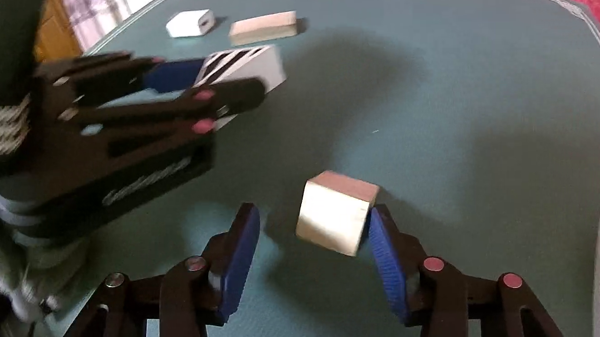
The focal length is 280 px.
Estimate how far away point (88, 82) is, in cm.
10.8
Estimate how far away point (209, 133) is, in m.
0.09
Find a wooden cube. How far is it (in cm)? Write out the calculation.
Position in the image: (337, 203)
Edges: (302, 200), (365, 221)
Size in pixels = sqrt((365 - 302)^2 + (221 - 200)^2) = 66 px
Physical size ≈ 2.9 cm
Depth = focal length * physical size / size in pixels = 280 * 2.9 / 66 = 12.3 cm
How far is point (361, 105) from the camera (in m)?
0.18
